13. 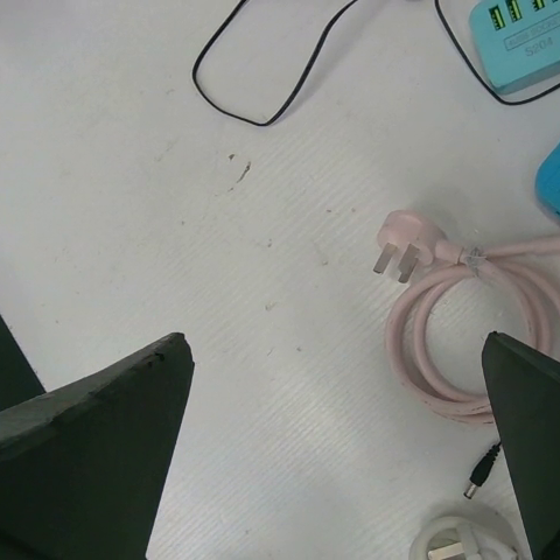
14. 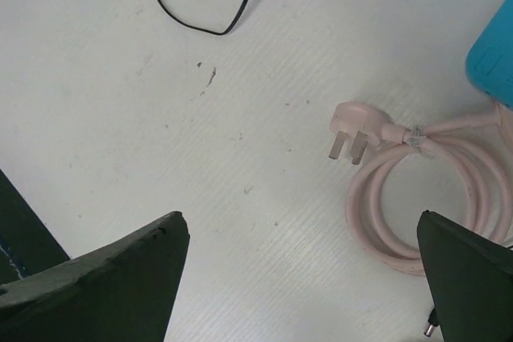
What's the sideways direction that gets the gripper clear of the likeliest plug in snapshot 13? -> left
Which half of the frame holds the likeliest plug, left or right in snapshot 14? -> right
